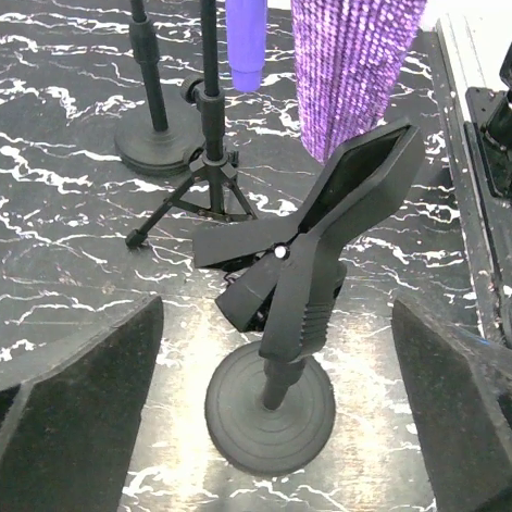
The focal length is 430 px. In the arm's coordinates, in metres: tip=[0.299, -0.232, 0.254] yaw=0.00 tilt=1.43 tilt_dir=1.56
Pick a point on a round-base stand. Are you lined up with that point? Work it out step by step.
Round-base stand: at (264, 441)
Going straight down, the gripper lands at: (254, 429)
Error right in the picture ~ 0.009 m
Error up in the picture ~ -0.009 m
Picture right, in the arm's axes = (cos(yaw), sin(yaw)) = (cos(0.00), sin(0.00)) = (1.000, 0.000)
Picture up, in the arm's axes = (-sin(yaw), cos(yaw)) = (0.000, 1.000)
Move = error right * picture right + error up * picture up = 0.009 * (1.000, 0.000) + (-0.009) * (0.000, 1.000) = (0.009, -0.009) m
New position = tip + move = (0.299, -0.232) + (0.009, -0.009) = (0.308, -0.241) m
Length of the move = sqrt(0.009**2 + (-0.009)**2) = 0.013 m
Lined up (within 0.02 m)? 0.013 < 0.02, so yes
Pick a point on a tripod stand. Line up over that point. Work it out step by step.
Tripod stand: at (214, 164)
Going straight down, the gripper lands at: (254, 429)
Error right in the picture ~ -0.044 m
Error up in the picture ~ 0.194 m
Picture right, in the arm's axes = (cos(yaw), sin(yaw)) = (cos(0.00), sin(0.00)) = (1.000, 0.000)
Picture up, in the arm's axes = (-sin(yaw), cos(yaw)) = (0.000, 1.000)
Move = error right * picture right + error up * picture up = -0.044 * (1.000, 0.000) + 0.194 * (0.000, 1.000) = (-0.044, 0.194) m
New position = tip + move = (0.299, -0.232) + (-0.044, 0.194) = (0.255, -0.038) m
Length of the move = sqrt((-0.044)**2 + 0.194**2) = 0.199 m
Lined up to begin with (within 0.02 m)? 0.199 >= 0.02, so no
